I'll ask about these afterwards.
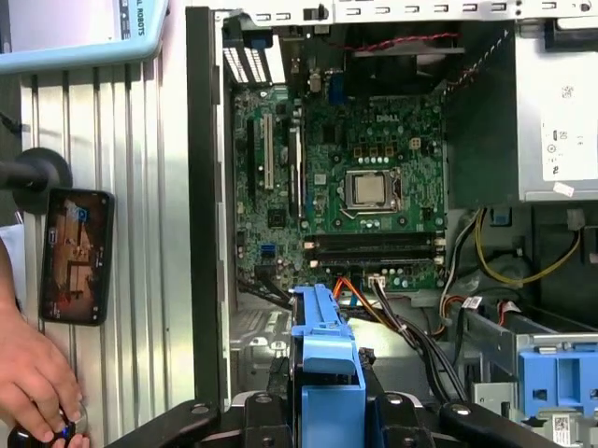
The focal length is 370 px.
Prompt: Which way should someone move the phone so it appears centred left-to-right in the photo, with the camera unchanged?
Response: Right.

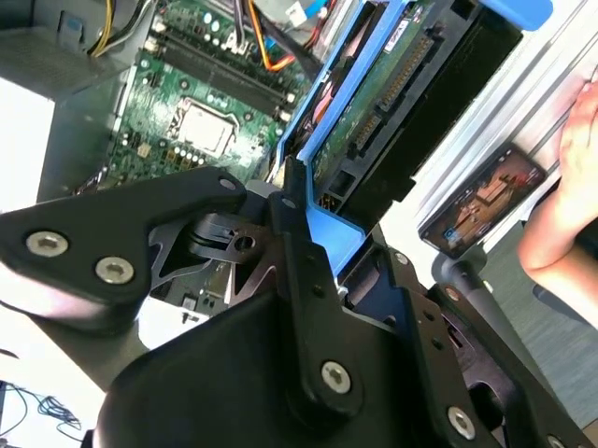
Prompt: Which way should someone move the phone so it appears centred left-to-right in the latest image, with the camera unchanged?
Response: Left.

